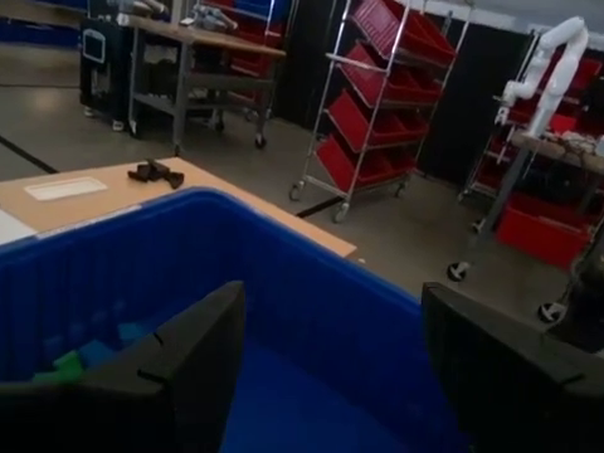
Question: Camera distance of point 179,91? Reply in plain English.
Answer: The camera is 334 cm from point 179,91.

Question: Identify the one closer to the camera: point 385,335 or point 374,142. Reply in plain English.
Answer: Looks like point 385,335.

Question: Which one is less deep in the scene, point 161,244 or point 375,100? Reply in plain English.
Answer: It looks like point 161,244 is nearer.

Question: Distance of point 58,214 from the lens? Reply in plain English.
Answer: Approximately 91 cm.

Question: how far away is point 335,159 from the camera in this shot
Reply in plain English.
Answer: Maybe 316 cm.

